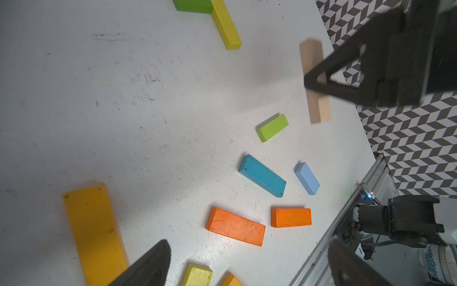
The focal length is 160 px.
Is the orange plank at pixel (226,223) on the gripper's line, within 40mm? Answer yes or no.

No.

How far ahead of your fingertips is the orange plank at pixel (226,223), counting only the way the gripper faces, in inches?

4

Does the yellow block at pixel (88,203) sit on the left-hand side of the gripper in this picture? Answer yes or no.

Yes.

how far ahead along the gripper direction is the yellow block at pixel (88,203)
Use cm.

5

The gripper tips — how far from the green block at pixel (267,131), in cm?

22

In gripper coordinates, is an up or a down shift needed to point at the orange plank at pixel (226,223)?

down

